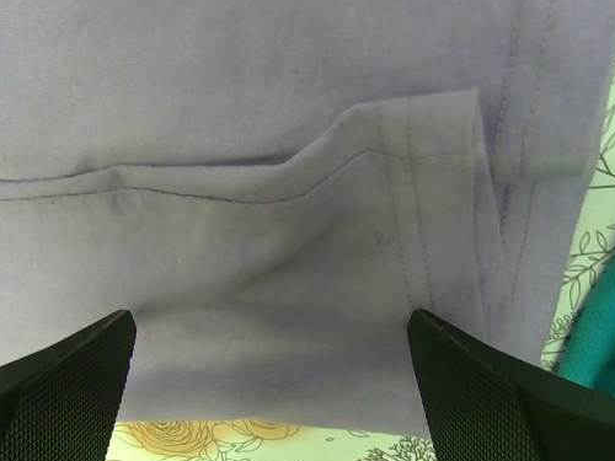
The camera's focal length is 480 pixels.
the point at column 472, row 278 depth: 0.144 metres
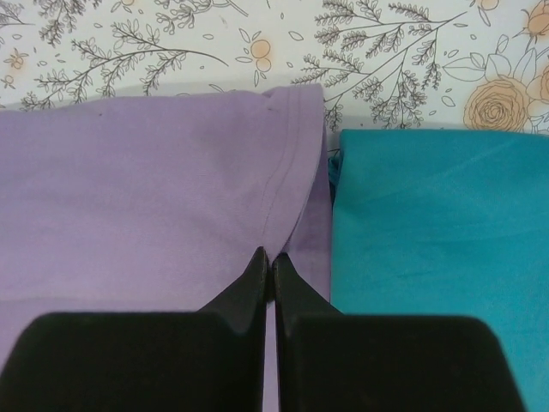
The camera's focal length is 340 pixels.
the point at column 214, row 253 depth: 0.215 metres
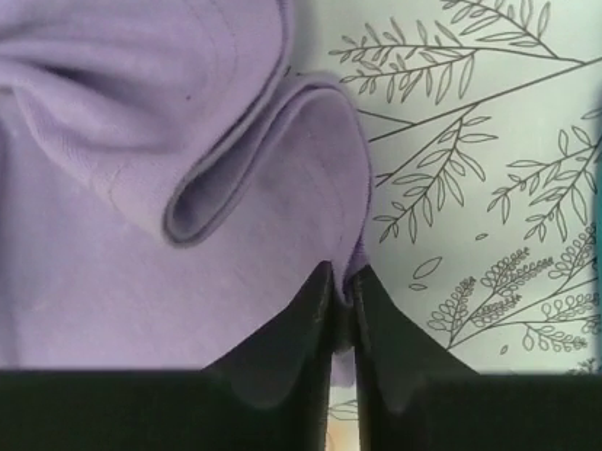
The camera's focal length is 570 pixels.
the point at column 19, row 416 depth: 0.034 metres
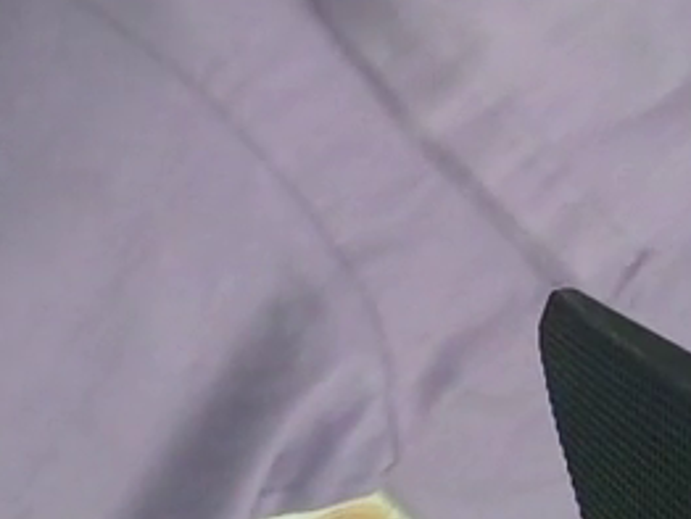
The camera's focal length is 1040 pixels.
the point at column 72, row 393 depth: 0.243 metres
